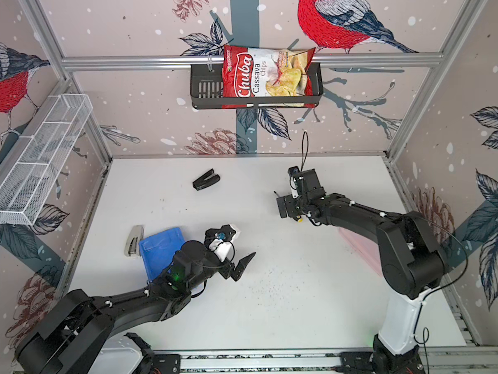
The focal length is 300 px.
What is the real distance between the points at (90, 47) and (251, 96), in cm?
51.8
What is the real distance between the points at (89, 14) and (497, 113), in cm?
112.9
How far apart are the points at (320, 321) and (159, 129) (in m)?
0.87
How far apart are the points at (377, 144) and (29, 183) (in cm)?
120.7
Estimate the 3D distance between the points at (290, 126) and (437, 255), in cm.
75.7
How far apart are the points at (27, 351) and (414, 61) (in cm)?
118.6
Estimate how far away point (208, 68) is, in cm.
92.6
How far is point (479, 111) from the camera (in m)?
0.81
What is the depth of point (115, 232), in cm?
103.3
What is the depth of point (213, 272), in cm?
73.3
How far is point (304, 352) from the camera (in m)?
0.78
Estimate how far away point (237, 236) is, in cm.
73.0
